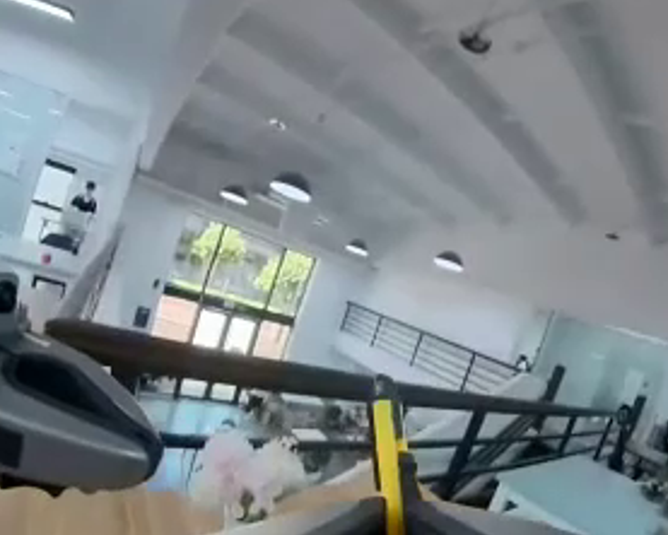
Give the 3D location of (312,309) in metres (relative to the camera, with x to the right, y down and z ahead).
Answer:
(-0.446, 0.840, 7.308)

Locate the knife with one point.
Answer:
(391, 427)

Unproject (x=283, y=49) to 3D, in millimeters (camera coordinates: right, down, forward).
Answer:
(-653, -2589, 4134)

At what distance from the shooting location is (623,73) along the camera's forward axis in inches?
91.47

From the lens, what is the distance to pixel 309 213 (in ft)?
24.062

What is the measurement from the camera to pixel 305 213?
733.6 centimetres

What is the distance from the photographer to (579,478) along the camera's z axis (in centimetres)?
146.0

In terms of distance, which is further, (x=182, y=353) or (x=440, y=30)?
(x=440, y=30)

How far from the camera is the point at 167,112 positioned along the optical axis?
309.6 cm

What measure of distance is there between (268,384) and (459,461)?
1.097 metres

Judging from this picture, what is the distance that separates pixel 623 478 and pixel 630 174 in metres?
3.242

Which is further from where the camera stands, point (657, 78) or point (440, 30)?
point (440, 30)

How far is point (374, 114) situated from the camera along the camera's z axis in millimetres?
4740

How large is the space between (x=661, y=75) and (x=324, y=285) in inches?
247.56

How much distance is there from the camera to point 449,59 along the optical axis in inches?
136.29

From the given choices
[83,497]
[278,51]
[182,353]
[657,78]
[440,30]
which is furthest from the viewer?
[278,51]

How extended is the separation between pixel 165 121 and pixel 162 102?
1.636ft

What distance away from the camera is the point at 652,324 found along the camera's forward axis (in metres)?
4.174
